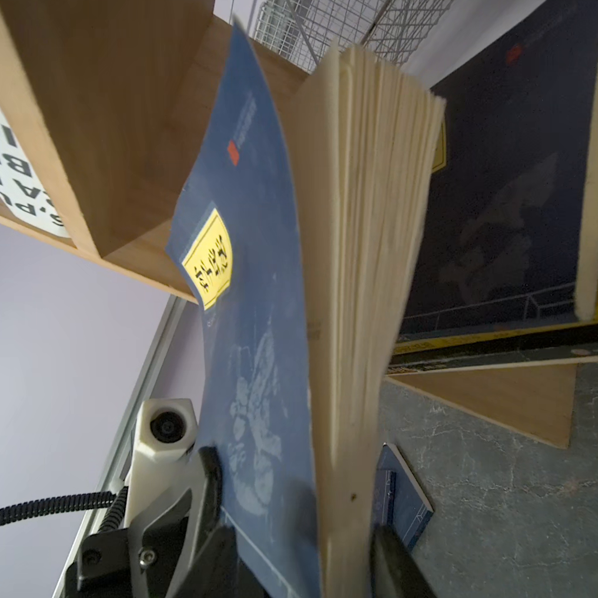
(1) Would at least one of these be false in the camera view: 'the navy book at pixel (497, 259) is left of the gripper', 'the gripper is right of the navy book'?
Solution: yes
(2) Would the navy book survive a crop that discards the right half of the image?
Solution: no
